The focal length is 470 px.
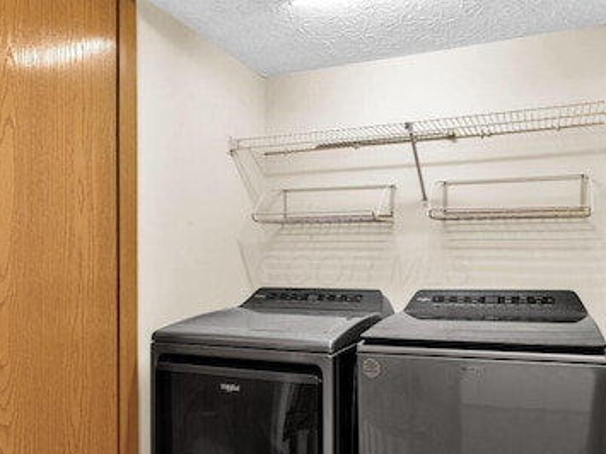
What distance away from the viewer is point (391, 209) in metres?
2.37

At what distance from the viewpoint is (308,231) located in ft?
8.40

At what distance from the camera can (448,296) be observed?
2059 millimetres

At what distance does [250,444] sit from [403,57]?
193 cm

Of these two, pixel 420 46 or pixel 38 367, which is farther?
pixel 420 46

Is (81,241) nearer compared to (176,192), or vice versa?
(81,241)

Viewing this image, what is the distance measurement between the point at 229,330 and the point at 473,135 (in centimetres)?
136

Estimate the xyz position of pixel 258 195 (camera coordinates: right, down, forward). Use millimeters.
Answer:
(-225, -162, 2670)

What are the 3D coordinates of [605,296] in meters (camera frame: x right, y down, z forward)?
(1.32, 0.30, 1.88)

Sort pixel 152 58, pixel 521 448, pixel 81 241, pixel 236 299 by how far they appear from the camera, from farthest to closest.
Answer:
pixel 236 299 > pixel 152 58 > pixel 81 241 > pixel 521 448

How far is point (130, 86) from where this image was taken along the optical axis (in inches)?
71.1

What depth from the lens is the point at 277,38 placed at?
229 centimetres

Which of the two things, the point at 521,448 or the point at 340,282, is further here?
the point at 340,282

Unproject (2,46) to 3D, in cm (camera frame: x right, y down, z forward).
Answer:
(-75, -45, 136)

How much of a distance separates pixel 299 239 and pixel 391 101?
86 cm

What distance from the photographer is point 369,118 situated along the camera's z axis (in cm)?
248

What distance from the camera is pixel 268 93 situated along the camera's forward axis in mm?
2777

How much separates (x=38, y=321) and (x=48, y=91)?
25.7 inches

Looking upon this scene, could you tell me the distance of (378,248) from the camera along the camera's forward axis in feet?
7.85

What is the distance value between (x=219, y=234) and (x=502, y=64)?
1.57 meters

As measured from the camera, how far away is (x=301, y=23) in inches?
84.3

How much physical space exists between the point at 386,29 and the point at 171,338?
1584 millimetres

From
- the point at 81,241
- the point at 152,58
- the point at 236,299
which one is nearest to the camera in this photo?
the point at 81,241
